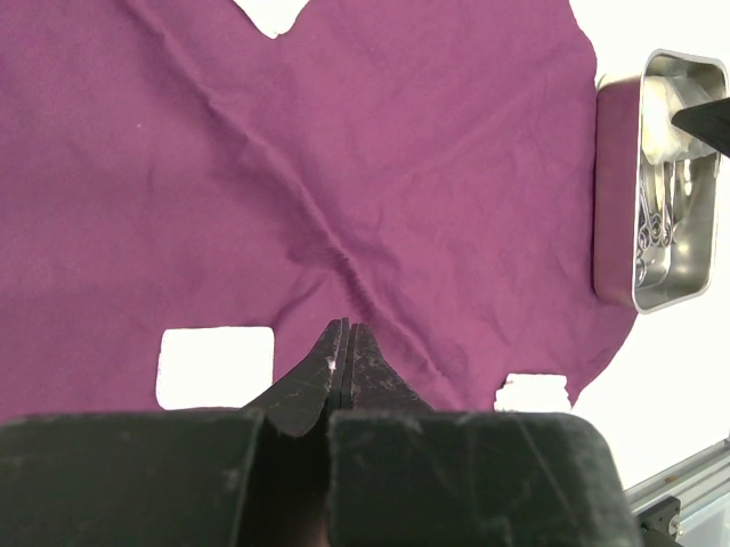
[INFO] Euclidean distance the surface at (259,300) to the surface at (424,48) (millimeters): 213
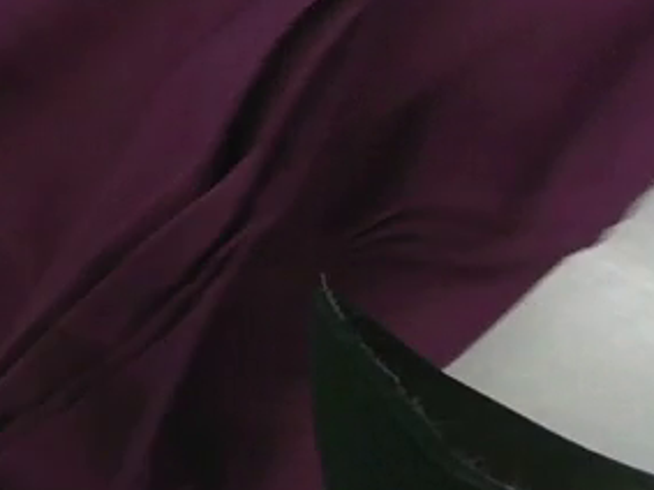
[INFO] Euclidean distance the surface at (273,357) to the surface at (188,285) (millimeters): 30
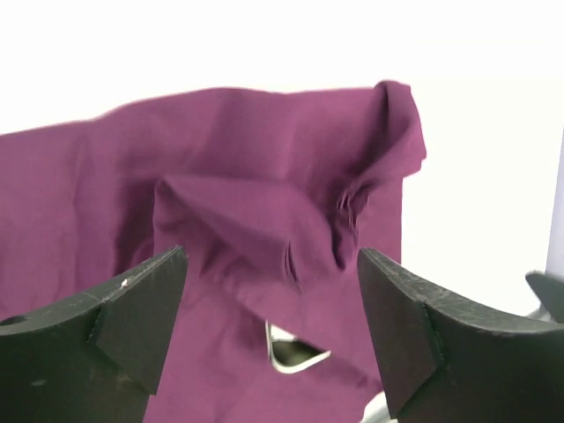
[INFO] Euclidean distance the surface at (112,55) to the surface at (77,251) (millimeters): 139
